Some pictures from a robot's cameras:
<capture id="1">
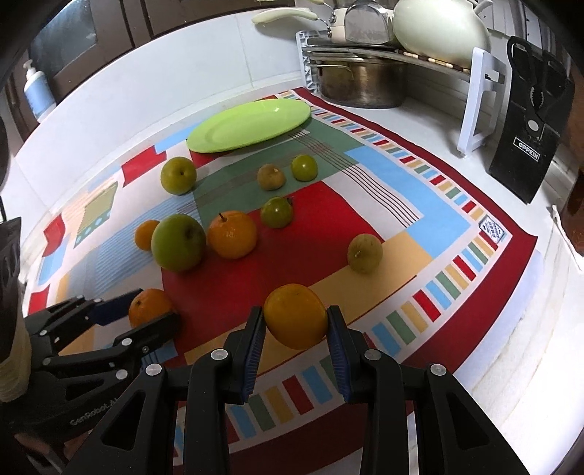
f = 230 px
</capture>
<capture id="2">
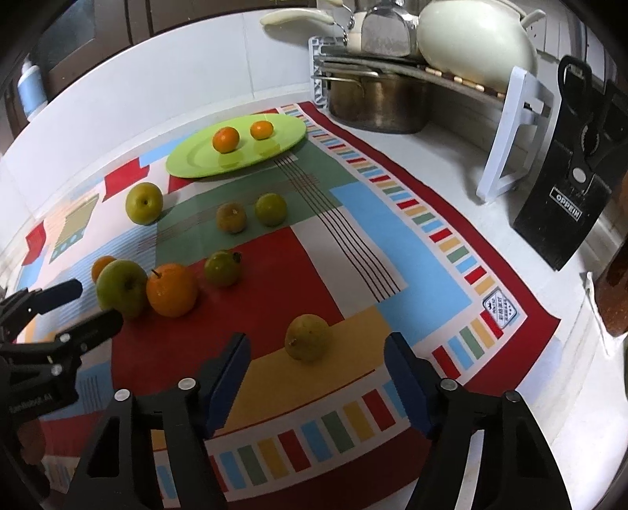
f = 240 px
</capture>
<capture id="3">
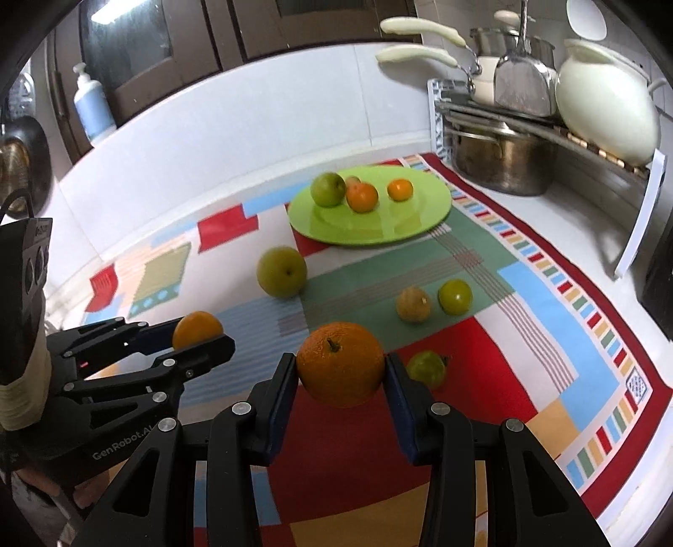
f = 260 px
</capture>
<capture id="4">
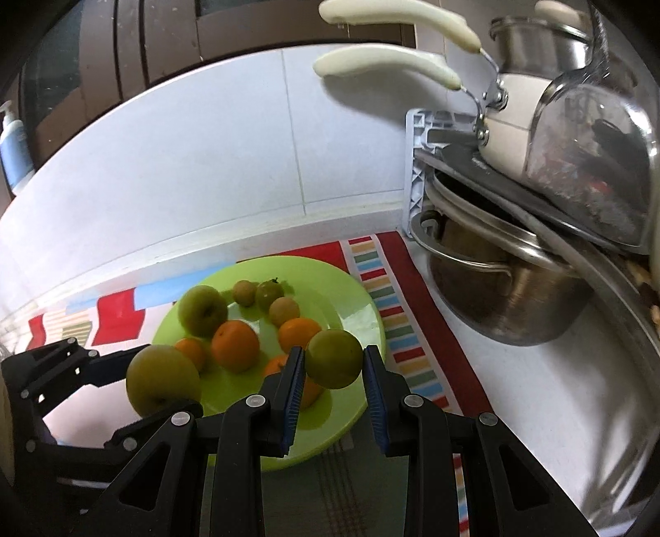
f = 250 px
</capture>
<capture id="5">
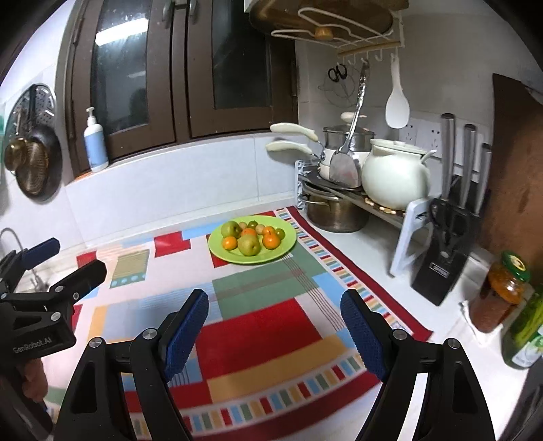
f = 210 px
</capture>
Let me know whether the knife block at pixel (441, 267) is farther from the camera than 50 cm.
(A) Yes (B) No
B
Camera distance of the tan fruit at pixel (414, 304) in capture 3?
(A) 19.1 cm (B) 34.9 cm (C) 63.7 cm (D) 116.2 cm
A
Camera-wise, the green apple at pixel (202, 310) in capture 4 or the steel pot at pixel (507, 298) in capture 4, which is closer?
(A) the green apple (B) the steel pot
B
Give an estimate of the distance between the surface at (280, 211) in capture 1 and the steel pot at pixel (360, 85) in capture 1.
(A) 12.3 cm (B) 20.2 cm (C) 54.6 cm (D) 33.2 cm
D
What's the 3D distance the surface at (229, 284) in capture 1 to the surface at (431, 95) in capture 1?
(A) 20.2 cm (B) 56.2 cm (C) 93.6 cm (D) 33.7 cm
B
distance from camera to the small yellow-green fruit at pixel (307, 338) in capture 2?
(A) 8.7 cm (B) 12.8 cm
B
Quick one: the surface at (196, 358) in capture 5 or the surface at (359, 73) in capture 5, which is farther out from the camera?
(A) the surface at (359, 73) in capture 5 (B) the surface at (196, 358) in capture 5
A
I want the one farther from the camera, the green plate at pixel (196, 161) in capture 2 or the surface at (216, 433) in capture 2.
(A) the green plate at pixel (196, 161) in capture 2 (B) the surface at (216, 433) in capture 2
A
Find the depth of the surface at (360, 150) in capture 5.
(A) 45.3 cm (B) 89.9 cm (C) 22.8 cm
A
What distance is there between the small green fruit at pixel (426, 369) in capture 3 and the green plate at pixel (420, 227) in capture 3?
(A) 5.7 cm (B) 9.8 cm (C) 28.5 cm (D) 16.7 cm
D
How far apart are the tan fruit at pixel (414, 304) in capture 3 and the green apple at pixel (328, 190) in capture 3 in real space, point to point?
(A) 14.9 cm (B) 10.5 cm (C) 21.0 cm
C
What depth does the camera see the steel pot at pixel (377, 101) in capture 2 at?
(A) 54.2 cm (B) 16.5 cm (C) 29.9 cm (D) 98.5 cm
C
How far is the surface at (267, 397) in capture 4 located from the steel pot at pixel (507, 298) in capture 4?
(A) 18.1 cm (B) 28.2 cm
A
